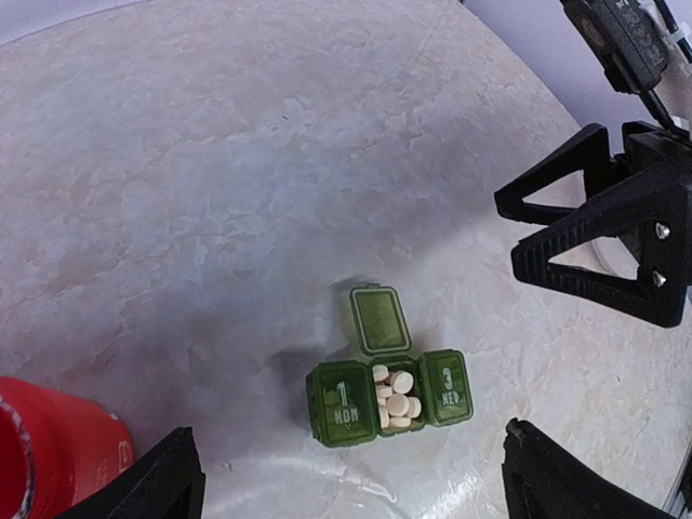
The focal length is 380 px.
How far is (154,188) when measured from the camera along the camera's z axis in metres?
0.21

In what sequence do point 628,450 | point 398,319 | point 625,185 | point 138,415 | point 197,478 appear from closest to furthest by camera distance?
point 197,478 → point 625,185 → point 138,415 → point 398,319 → point 628,450

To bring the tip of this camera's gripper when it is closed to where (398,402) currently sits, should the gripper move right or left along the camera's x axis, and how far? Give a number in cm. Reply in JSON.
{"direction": "right", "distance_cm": 2.5}

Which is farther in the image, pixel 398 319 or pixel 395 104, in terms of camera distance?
pixel 395 104

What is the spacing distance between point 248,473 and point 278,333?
77mm

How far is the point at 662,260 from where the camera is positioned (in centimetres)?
11.8

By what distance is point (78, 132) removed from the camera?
0.21m

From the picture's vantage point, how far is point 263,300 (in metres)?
0.21

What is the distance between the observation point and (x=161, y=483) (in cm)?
7.3

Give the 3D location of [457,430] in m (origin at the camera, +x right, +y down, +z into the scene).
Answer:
(0.067, 0.103, 0.209)

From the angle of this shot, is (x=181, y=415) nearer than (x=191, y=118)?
Yes

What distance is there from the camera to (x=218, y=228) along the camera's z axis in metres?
0.22

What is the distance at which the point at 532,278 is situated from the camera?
0.14 meters

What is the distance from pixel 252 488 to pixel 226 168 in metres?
0.19

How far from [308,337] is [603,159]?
0.628 feet

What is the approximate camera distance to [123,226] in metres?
0.20

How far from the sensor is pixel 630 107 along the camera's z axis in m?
0.43

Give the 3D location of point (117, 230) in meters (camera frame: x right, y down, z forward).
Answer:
(-0.134, -0.017, 0.196)

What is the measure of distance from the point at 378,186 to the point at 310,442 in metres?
0.18

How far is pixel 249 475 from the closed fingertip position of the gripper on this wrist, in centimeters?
10.4

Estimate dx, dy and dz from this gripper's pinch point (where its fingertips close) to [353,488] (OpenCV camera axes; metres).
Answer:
(0.002, 0.070, 0.084)

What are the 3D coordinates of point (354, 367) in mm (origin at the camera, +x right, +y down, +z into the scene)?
(3, 52, 181)

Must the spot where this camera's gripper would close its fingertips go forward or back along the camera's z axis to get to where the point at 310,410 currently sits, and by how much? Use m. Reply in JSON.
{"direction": "forward", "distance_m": 0.087}

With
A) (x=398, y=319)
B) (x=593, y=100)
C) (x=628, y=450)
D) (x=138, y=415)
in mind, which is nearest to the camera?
(x=138, y=415)

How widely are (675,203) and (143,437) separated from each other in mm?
255

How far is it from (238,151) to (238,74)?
0.09 metres

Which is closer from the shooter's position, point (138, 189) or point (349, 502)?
point (349, 502)
